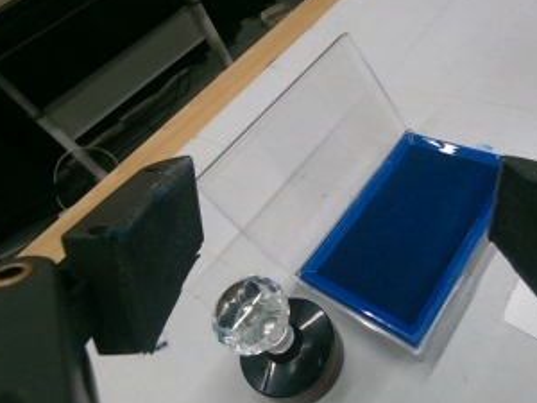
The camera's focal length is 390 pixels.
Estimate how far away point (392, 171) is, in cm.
26.6
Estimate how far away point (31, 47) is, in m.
1.32
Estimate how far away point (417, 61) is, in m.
0.36
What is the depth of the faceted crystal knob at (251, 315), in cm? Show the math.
True size ≈ 3.3 cm
Endpoints: (211, 319), (288, 312)
Size in the image = sqrt((288 - 211)^2 + (319 - 312)^2) = 77 px
Depth = focal length * true size / size in the image = 390 * 3.3 / 77 = 16.7 cm
